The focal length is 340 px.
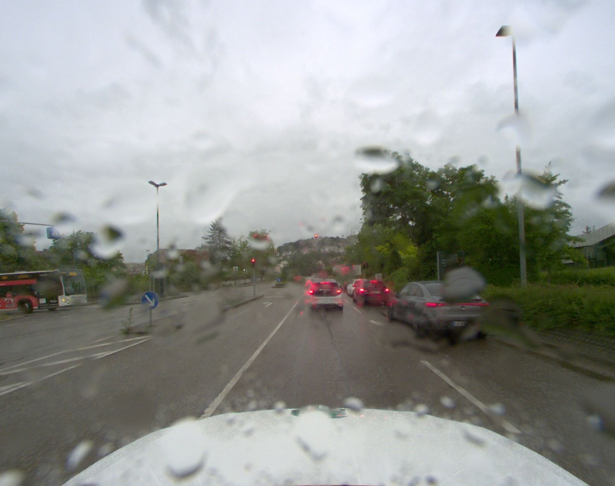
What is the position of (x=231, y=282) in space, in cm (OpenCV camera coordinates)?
(-1399, 740, 6239)

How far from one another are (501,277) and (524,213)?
8.92ft

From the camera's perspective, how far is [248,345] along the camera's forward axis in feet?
25.6

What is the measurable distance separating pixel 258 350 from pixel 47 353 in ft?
15.7

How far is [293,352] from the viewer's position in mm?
6937

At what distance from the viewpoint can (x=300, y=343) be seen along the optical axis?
317 inches

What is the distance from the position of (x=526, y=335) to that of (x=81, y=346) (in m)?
11.2

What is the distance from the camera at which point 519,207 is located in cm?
1367

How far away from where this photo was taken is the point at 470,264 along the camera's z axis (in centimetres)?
1911

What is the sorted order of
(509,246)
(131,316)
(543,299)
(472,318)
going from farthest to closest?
(509,246), (131,316), (543,299), (472,318)

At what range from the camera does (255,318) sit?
13.5 meters

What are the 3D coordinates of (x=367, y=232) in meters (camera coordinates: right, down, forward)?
(11.81, -1.87, 66.33)

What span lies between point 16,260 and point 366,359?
47.8m

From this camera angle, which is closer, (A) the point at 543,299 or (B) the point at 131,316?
(A) the point at 543,299

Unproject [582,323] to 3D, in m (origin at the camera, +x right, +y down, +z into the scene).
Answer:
(6.21, 1.80, 7.30)

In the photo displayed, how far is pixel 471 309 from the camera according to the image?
7904 mm

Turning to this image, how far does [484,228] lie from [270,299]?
606 inches

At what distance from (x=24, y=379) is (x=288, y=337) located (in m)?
5.31

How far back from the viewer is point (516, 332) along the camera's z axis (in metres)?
8.72

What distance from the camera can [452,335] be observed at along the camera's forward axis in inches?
321

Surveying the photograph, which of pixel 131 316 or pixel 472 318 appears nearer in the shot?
pixel 472 318

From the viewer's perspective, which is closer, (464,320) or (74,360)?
(74,360)

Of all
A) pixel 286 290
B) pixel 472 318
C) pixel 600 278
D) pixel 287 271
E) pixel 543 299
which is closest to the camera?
pixel 472 318
